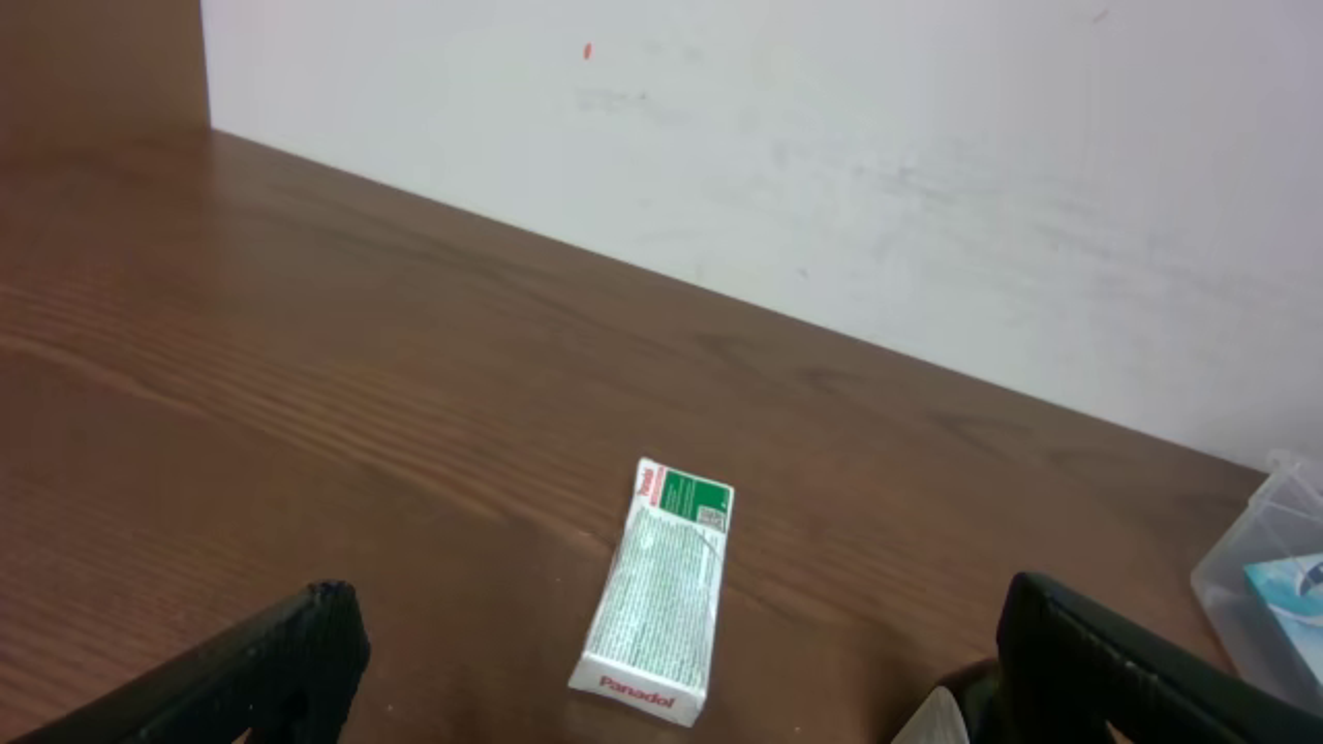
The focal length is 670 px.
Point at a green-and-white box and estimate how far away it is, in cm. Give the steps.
Location: (645, 662)
Edges: (610, 574), (717, 608)
Apparent size = sqrt((717 - 610)**2 + (608 - 574)**2) = 112 px
True size ~ 4.6 cm
Distance = focal length * true size / apparent size = 670 * 4.6 / 112 = 27.5 cm
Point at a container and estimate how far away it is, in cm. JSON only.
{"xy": [1274, 534], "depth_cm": 38.2}
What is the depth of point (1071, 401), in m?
0.599
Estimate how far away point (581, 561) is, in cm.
31.9
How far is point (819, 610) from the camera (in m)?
0.331
